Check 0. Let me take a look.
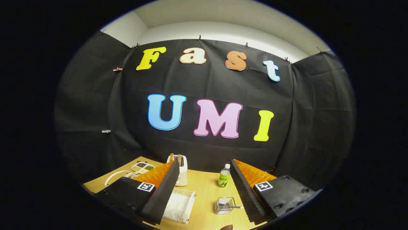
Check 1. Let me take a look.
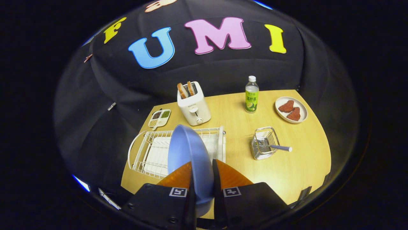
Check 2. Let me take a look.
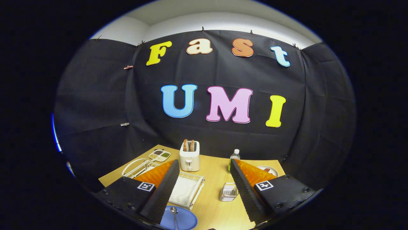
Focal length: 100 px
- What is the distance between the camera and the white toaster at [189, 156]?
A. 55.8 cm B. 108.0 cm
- A
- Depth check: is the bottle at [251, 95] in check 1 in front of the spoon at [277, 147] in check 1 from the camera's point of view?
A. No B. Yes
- A
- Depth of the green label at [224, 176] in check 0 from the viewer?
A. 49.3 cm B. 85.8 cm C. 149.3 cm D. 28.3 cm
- A
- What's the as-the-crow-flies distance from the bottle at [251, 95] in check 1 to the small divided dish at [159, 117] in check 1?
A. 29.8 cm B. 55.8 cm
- B
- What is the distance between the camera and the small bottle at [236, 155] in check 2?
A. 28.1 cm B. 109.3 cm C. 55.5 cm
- C
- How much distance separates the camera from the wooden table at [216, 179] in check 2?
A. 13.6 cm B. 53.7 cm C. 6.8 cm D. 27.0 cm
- B
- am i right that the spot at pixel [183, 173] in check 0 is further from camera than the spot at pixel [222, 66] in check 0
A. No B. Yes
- A
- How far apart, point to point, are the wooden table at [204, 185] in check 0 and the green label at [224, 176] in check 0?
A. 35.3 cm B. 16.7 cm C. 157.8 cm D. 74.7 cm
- B
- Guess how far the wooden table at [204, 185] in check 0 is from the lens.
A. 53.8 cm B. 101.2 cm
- A
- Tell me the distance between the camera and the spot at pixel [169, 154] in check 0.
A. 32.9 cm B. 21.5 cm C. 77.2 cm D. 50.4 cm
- C
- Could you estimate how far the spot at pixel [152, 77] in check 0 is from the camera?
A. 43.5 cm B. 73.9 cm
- B
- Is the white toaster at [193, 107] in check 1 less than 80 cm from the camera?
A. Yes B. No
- A
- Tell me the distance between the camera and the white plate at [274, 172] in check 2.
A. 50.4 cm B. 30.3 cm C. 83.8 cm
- A
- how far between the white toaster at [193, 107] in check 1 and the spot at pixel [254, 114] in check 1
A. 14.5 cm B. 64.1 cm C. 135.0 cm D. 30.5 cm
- D
